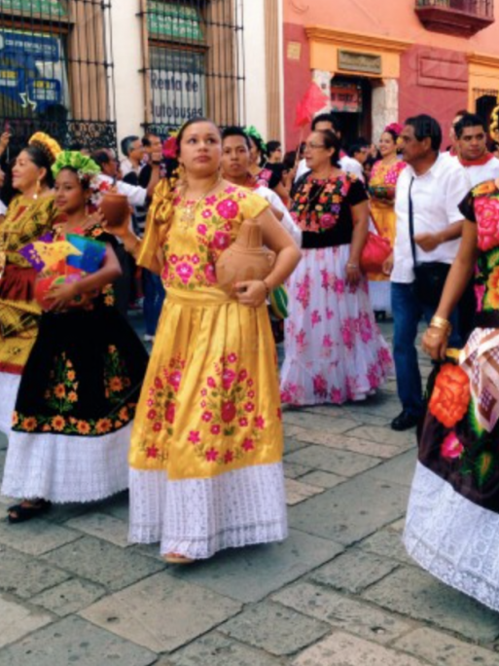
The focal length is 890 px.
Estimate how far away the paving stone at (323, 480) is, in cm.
447.3
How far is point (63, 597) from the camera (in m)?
3.26
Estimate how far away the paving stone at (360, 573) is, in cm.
341.4
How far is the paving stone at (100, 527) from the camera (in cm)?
391.2
